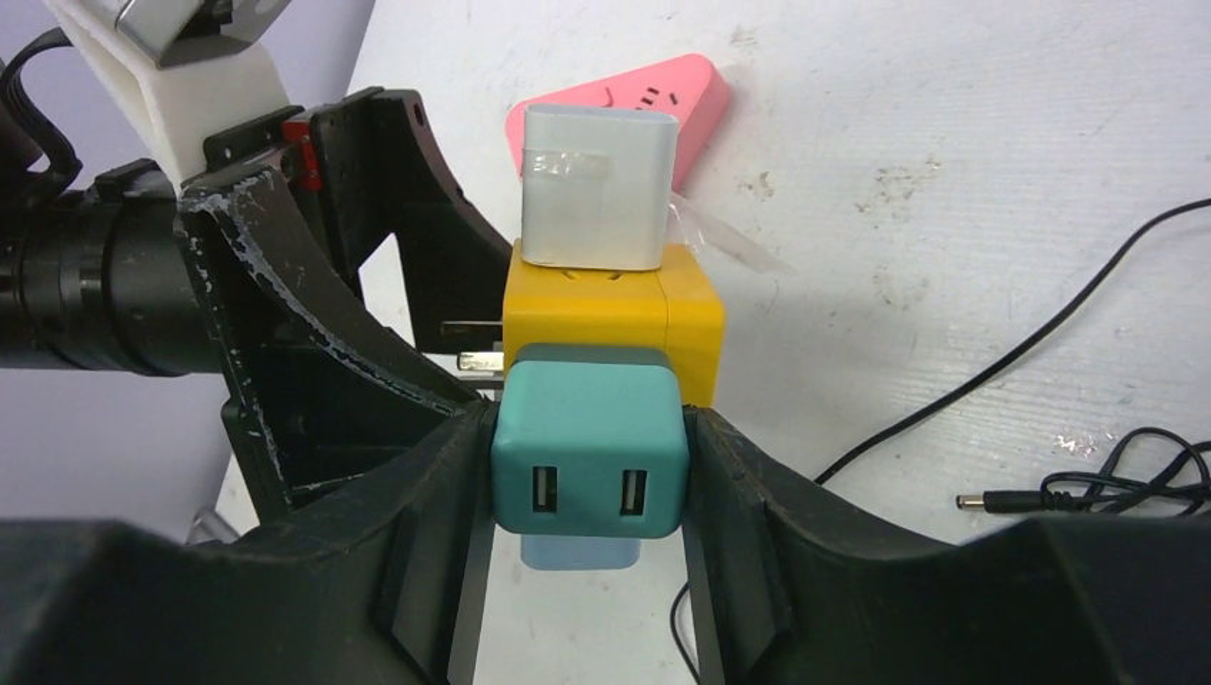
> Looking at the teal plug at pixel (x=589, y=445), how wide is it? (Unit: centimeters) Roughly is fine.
The teal plug at pixel (x=589, y=445) is roughly 4 cm across.
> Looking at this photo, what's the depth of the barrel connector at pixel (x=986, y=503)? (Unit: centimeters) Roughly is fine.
The barrel connector at pixel (x=986, y=503) has a depth from the camera of 22 cm.
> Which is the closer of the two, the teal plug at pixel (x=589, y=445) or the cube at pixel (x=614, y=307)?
Looking at the teal plug at pixel (x=589, y=445) and the cube at pixel (x=614, y=307), what sits nearer the lens is the teal plug.
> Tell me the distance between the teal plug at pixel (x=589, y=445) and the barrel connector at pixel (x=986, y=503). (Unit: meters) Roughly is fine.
The teal plug at pixel (x=589, y=445) and the barrel connector at pixel (x=986, y=503) are 0.18 m apart.
